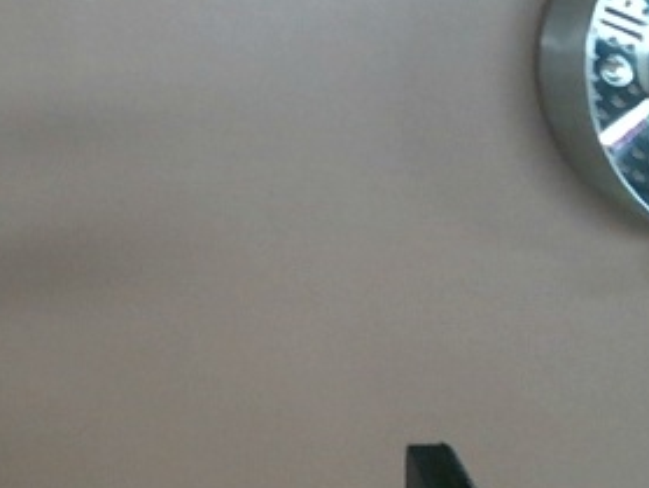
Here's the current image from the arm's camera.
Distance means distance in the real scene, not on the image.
**Question:** Distance from the spot at pixel [388, 269] to the spot at pixel [342, 31]?
**Answer:** 6.7 inches

**Question:** Using depth, how far is the spot at pixel [225, 1] from the spot at pixel [155, 241]?
**Answer:** 6.8 inches

**Question:** In three-dimensional space, how far apart are the spot at pixel [99, 190] and the spot at pixel [353, 239]?
**Answer:** 7.1 inches

**Question:** Under 10 inches from the camera, the spot at pixel [155, 241]? True or false?
**Answer:** false

**Question:** the depth at the spot at pixel [353, 239]?
**Answer:** 25.3 inches

